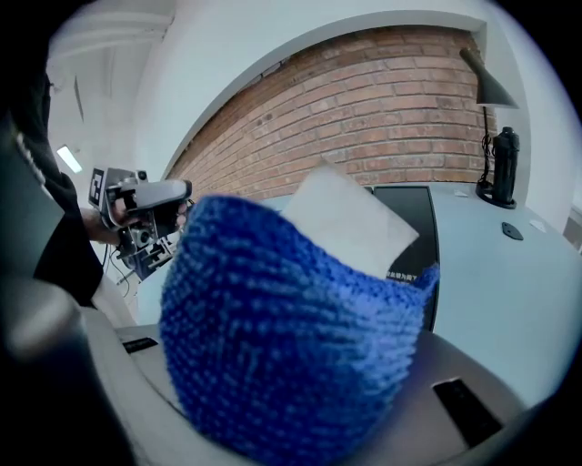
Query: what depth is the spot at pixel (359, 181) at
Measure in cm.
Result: 57.0 cm
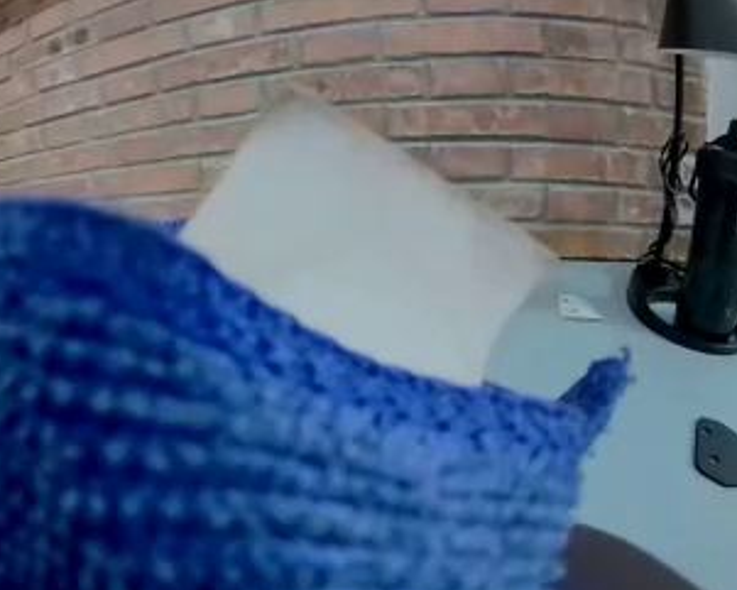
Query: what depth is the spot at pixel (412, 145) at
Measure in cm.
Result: 53.4 cm
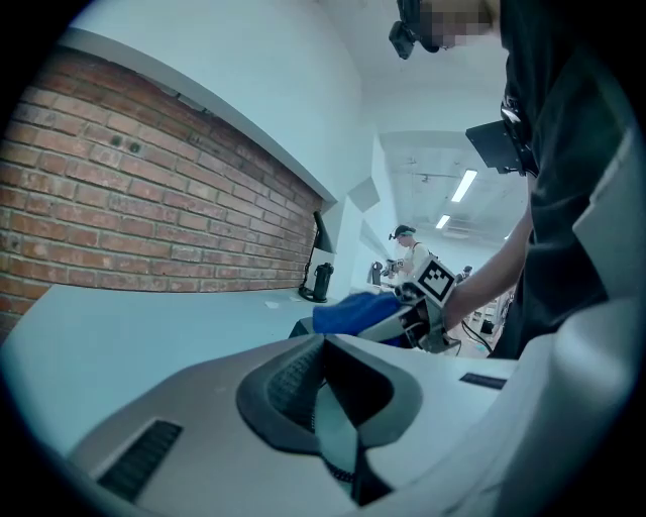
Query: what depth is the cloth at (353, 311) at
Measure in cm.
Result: 22.1 cm
